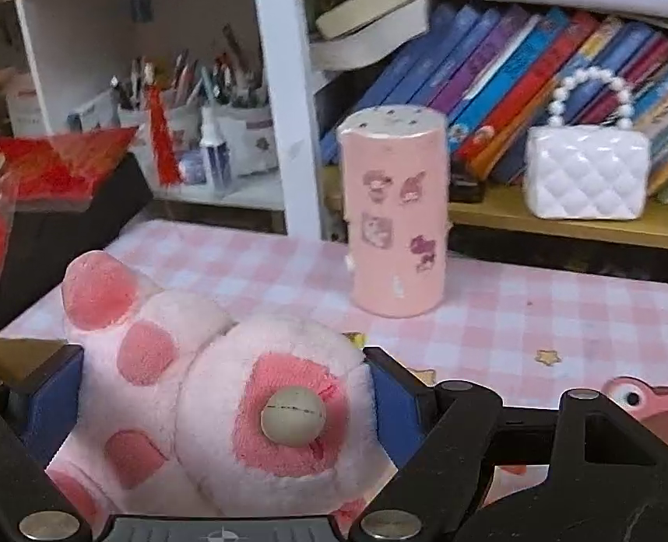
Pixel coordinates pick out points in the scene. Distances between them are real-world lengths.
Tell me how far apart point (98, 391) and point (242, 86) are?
0.68 metres

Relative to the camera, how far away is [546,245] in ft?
1.86

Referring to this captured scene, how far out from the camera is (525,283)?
1.709 ft

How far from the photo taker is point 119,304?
0.438ft

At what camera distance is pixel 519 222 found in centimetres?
54.7

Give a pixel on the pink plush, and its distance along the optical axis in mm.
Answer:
[240,417], 115 mm

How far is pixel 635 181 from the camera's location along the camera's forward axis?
0.50 meters

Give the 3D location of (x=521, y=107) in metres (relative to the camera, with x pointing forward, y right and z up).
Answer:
(0.552, 0.194, 0.158)

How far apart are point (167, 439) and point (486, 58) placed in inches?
20.67

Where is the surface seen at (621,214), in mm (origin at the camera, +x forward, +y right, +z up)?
(515, 282, 48)

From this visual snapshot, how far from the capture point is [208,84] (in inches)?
30.26

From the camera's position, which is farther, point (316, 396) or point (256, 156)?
point (256, 156)

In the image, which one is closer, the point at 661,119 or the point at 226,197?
the point at 661,119

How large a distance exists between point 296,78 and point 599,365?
37.0 cm

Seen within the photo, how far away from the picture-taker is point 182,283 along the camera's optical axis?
0.55m

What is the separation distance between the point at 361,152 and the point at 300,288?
0.16 m

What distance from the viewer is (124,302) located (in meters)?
0.13
